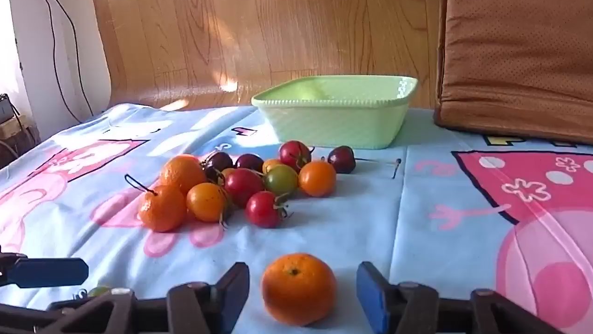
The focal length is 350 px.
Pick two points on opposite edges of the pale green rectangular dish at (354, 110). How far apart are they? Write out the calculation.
Real span ≈ 15.3 cm
Edges: (260, 111), (406, 111)
Apparent span = 406 − 260 = 146 px
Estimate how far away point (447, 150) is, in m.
0.33
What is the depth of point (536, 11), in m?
0.37
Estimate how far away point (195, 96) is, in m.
0.64
